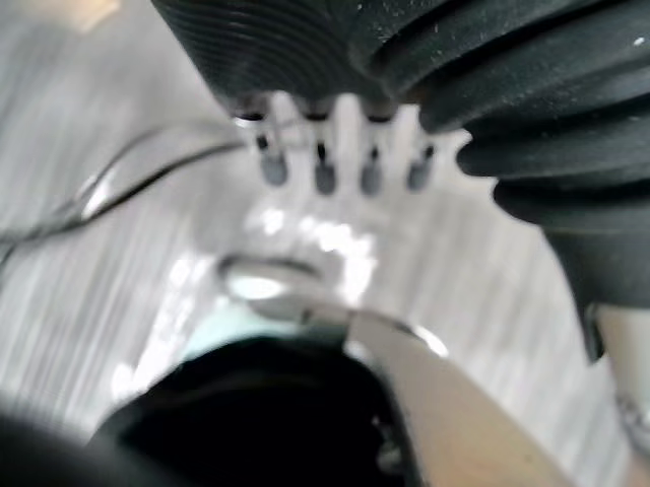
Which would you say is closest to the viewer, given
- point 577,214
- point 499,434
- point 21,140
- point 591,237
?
point 577,214

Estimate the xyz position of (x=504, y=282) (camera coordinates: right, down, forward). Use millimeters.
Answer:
(362, 64, 658)

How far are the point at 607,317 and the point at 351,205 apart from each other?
48.0cm

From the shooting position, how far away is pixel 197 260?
0.566 m

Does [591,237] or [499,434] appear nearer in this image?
[591,237]

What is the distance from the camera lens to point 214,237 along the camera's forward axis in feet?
1.854

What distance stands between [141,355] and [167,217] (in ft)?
0.865

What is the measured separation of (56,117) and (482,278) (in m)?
0.834

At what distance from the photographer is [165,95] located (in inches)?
20.65

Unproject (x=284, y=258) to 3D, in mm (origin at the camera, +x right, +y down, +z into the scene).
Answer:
(-95, 11, 587)

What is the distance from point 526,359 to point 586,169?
791 millimetres

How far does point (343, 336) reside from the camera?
172 millimetres

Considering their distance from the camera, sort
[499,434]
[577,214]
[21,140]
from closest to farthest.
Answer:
[577,214] < [499,434] < [21,140]

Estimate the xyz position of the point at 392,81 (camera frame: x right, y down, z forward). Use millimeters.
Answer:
(13, -38, 68)

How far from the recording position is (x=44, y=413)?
560 millimetres

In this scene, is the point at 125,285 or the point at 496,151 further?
the point at 125,285

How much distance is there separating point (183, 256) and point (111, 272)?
126 millimetres

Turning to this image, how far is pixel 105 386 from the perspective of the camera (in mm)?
572

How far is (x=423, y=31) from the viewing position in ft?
0.176

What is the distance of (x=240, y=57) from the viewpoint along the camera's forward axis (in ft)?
0.262

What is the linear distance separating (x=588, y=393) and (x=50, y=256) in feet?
3.849

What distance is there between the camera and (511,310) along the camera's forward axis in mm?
670

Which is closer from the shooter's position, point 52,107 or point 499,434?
point 499,434
